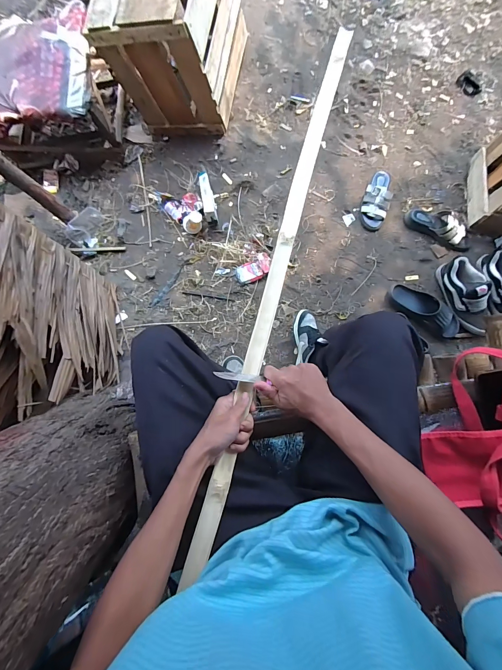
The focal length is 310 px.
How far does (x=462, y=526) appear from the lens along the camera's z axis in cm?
33.2

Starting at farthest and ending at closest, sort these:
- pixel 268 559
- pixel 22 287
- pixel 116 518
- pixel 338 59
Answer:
pixel 22 287
pixel 338 59
pixel 116 518
pixel 268 559

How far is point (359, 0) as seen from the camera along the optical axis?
1344 mm

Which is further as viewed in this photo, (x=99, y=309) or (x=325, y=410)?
(x=99, y=309)

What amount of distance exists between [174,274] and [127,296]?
0.609 ft

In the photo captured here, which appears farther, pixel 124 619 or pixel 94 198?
pixel 94 198

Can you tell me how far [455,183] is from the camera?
1197 millimetres

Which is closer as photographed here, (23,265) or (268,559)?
(268,559)

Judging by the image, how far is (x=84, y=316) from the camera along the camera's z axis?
0.92 metres

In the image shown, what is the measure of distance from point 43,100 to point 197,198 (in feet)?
1.89

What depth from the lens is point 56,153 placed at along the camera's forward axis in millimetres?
1320

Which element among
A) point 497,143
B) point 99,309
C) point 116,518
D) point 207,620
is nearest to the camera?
point 207,620

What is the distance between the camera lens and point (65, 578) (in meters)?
0.36

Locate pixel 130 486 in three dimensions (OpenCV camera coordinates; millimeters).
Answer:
(-226, 284, 578)

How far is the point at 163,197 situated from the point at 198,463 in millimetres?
1086

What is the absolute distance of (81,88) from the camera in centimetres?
106.7

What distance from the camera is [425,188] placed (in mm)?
1206

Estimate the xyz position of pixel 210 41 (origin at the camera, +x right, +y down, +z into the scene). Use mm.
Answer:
(-135, -966, 1011)

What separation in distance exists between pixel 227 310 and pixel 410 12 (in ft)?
5.06

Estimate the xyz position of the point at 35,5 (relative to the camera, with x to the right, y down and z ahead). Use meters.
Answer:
(-0.990, -1.511, 1.411)

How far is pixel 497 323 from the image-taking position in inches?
22.00

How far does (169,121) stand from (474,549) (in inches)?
60.08

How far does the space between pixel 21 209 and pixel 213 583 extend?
1.45 metres
